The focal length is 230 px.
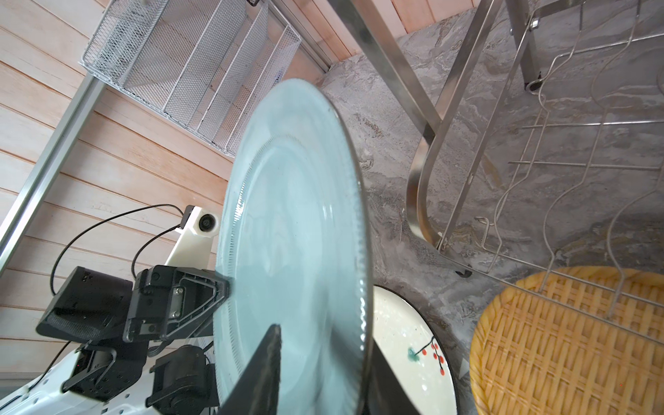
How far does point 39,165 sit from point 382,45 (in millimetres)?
653

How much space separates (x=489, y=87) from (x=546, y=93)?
0.07 meters

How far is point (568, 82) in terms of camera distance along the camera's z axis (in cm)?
25.7

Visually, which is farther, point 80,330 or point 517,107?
point 517,107

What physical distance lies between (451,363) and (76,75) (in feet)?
2.53

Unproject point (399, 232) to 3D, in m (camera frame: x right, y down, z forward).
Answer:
(0.121, 0.038, 0.335)

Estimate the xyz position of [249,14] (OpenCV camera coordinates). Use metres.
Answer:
(-0.151, -0.404, 0.528)

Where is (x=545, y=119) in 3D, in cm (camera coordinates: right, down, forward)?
(25.5, -8.7, 25.7)

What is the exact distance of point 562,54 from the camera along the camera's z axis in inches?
10.64

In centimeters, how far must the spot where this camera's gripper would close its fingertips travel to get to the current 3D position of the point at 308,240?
4.7

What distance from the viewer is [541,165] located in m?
0.25

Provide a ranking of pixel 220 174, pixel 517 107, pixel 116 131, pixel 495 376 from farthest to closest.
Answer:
pixel 220 174 → pixel 116 131 → pixel 517 107 → pixel 495 376

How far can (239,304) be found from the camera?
8.20 inches

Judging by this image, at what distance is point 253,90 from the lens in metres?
0.55

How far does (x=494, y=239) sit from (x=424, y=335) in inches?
4.83

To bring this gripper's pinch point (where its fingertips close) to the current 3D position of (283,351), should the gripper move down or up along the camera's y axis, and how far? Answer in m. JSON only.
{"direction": "down", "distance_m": 0.030}

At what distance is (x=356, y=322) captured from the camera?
6.9cm

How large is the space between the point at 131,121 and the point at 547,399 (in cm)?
76.4

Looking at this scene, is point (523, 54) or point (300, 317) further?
point (523, 54)

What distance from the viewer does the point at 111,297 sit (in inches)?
10.79

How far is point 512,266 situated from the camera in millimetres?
232

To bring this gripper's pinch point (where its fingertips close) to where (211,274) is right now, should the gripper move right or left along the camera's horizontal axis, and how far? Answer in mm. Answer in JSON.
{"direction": "left", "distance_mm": 107}

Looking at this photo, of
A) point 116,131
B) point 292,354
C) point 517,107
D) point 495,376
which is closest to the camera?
point 292,354

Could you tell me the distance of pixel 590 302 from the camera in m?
0.18

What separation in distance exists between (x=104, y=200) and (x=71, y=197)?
0.06 meters

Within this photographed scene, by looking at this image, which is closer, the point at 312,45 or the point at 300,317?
the point at 300,317

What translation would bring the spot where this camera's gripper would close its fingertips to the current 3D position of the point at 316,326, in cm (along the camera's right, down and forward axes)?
(0.2, 0.3, 1.3)
